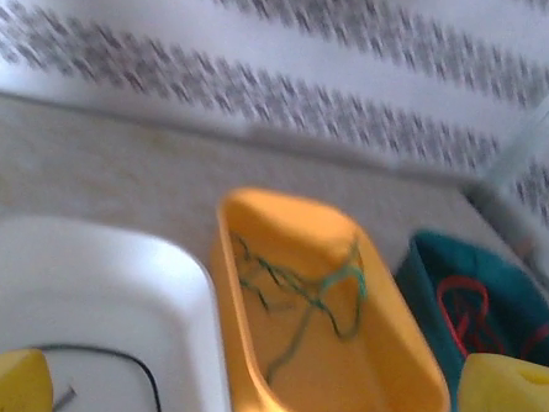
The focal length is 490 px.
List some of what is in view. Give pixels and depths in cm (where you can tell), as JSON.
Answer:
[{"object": "red cable", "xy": [478, 311]}, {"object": "orange tray", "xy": [407, 375], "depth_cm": 40.0}, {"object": "green cable", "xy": [300, 292]}, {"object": "teal tray", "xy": [426, 270]}, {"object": "white tray", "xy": [111, 239], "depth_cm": 35.5}]

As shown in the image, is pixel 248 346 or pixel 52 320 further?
pixel 52 320

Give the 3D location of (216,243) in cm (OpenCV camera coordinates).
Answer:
(-5.1, 3.3, 42.1)

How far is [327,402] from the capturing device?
391mm

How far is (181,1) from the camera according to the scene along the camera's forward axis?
0.546m

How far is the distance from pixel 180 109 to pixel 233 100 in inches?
2.82

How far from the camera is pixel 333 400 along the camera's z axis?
395 millimetres

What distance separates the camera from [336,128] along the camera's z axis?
73.0 cm

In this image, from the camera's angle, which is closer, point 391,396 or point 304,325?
point 391,396

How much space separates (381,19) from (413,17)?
0.154 ft

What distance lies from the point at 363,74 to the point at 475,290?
32.1cm

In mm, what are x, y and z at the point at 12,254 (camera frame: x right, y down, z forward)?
(-180, 34, 324)

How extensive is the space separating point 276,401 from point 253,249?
0.213 m

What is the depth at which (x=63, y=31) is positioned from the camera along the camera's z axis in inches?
20.71

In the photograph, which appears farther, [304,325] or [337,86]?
[337,86]

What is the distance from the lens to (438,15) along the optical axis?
2.157ft

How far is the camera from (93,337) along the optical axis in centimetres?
34.8

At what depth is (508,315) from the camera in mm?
566
